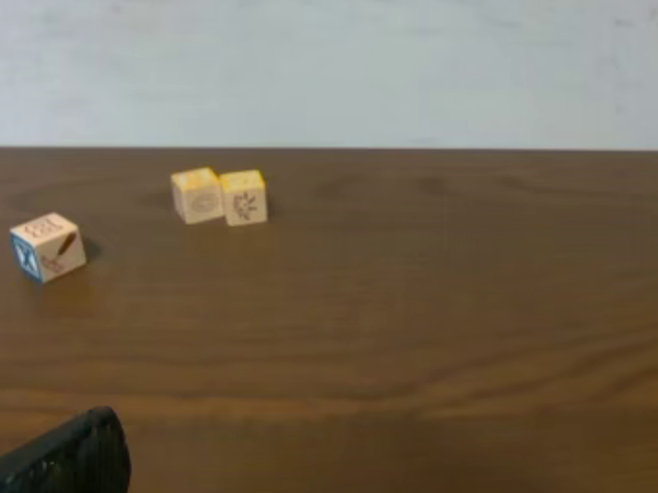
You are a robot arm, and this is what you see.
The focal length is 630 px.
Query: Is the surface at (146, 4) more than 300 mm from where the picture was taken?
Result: Yes.
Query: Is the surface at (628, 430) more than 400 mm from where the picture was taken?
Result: No.
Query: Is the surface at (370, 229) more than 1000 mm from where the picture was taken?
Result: No.
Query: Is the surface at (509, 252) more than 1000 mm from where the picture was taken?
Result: No.
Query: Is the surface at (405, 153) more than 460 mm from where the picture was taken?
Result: Yes.
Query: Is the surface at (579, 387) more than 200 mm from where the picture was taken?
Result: Yes.
